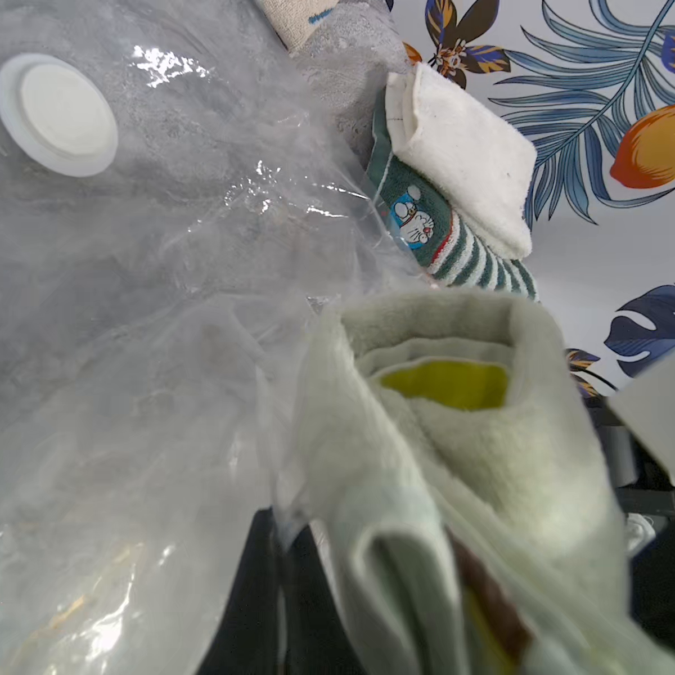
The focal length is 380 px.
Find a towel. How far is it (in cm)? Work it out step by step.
Pixel: (454, 142)
Endpoints: (389, 76), (522, 206)
Size in pixels = √((522 - 389)² + (206 - 76)²) = 186 px
Physical size ≈ 17.8 cm
Distance from the camera = focal length × physical size / size in pixels = 380 × 17.8 / 186 = 36.4 cm
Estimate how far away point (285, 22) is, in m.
0.30
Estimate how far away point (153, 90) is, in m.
0.23
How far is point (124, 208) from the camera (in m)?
0.20
